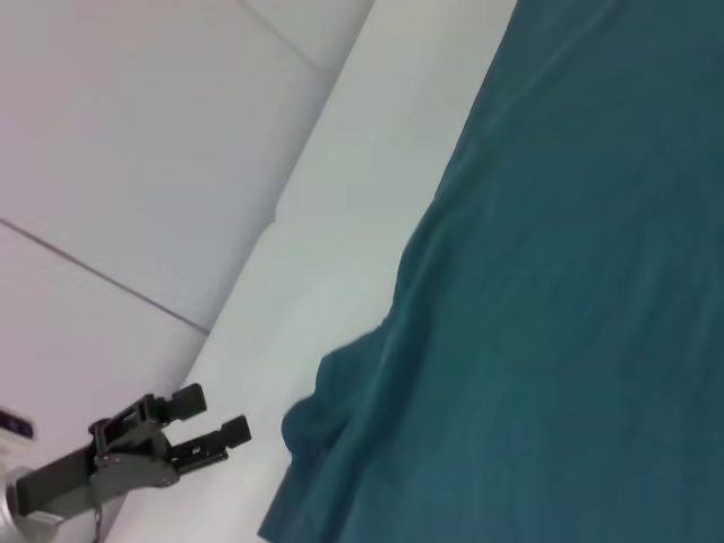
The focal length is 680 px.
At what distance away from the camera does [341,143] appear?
0.82m

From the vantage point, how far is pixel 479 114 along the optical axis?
1.993ft

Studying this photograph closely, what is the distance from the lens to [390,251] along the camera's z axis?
0.61m

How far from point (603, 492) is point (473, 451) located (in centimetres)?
9.3

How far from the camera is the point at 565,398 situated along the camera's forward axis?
15.30 inches

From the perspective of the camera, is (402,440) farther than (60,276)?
No

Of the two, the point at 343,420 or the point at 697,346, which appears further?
the point at 343,420

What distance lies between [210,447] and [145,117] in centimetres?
43.5

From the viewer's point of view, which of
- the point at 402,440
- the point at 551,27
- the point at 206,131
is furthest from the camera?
the point at 206,131

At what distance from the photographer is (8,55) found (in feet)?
2.33

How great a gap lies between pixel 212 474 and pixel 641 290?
44.2cm

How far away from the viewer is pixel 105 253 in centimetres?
77.7

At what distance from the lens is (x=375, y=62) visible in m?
0.87

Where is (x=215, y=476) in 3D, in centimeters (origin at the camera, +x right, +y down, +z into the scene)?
(-14.4, 19.0, 64.6)

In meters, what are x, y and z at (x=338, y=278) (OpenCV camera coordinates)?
(-0.029, 0.005, 0.656)

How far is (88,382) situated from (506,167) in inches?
20.66

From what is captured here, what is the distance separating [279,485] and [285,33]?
0.60 m

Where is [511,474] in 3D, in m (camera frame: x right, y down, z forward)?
(0.081, 0.114, 0.391)

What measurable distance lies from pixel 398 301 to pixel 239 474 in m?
0.22

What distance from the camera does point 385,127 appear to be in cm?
74.7

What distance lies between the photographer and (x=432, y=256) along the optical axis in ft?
1.81

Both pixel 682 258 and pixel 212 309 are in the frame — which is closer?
pixel 682 258

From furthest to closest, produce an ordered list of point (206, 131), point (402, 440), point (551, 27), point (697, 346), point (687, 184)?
point (206, 131)
point (551, 27)
point (402, 440)
point (687, 184)
point (697, 346)
